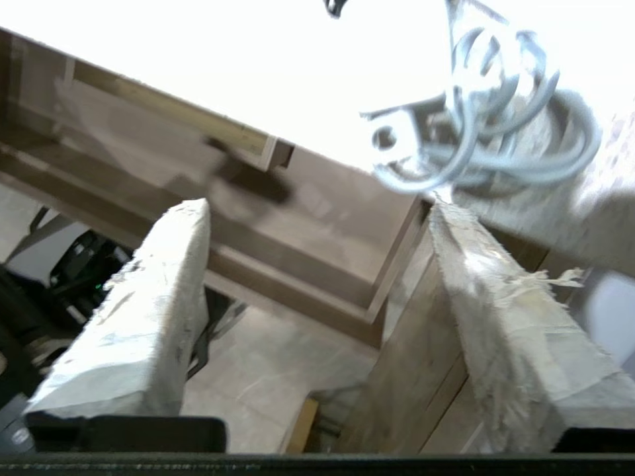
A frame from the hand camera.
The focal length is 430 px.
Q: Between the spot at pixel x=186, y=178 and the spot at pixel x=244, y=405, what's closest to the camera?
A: spot at pixel x=186, y=178
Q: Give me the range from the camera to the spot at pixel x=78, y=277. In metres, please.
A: 0.990
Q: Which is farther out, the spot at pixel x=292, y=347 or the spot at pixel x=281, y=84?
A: spot at pixel x=292, y=347
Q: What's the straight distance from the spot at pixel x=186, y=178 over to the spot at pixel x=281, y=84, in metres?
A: 0.695
